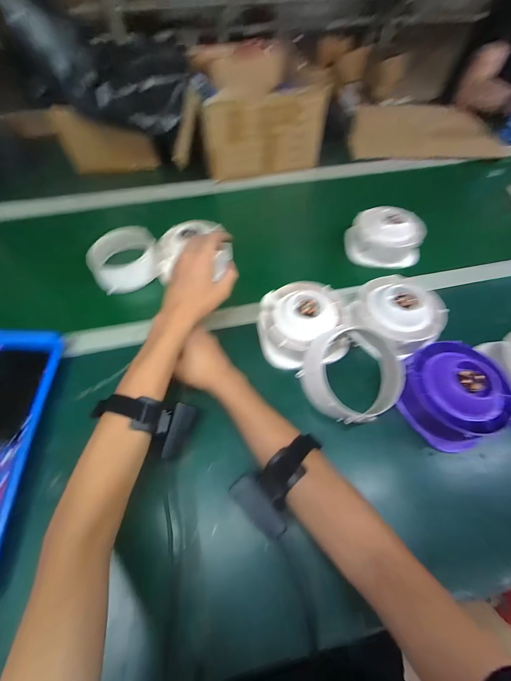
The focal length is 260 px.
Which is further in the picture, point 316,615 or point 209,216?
point 209,216

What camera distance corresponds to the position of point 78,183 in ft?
2.568

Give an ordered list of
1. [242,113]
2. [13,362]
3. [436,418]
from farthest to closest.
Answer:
1. [242,113]
2. [13,362]
3. [436,418]

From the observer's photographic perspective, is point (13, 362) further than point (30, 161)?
No

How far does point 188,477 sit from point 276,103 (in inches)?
29.42

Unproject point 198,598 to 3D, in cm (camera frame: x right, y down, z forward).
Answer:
(-6.0, 27.2, 27.6)

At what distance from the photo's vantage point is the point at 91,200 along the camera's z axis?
0.776m

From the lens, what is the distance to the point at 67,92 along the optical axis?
53.2cm

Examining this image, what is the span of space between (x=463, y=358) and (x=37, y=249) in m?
1.079

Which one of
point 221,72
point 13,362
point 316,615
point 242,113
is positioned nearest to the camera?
point 316,615

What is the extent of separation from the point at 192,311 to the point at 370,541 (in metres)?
0.309

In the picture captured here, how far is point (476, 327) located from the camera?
65.8 centimetres

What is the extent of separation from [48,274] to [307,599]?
40.29 inches

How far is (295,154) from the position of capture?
0.698 meters

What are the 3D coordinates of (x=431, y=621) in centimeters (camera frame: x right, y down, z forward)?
(13.0, 20.7, 19.3)

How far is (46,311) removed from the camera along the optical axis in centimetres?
84.3

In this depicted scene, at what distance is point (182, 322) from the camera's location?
33.8cm

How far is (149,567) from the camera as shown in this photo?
290 mm

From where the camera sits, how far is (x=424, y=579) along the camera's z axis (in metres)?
0.214

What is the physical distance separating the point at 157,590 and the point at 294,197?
0.820 meters

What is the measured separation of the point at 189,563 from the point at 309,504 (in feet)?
0.499

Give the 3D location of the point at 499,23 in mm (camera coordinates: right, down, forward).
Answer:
(938, -1220, 1006)

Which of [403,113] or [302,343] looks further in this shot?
[403,113]
